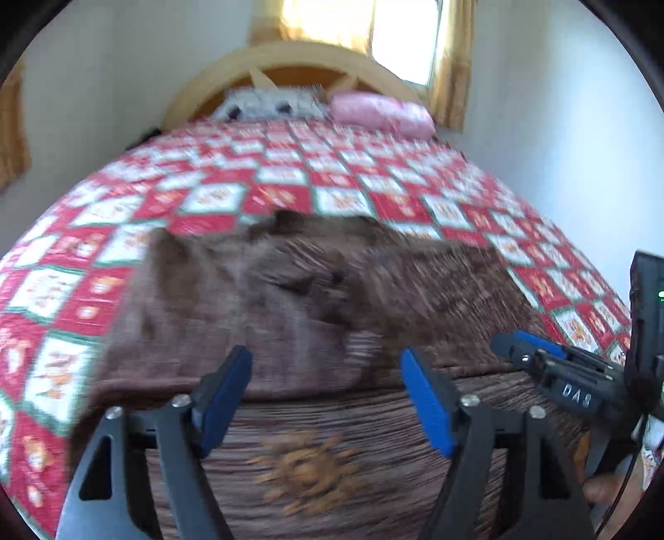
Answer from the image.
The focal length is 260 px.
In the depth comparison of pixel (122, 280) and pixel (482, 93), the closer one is pixel (122, 280).
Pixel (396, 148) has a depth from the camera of 792 mm.
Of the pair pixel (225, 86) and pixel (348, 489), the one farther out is pixel (225, 86).
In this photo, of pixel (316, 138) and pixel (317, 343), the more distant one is pixel (316, 138).
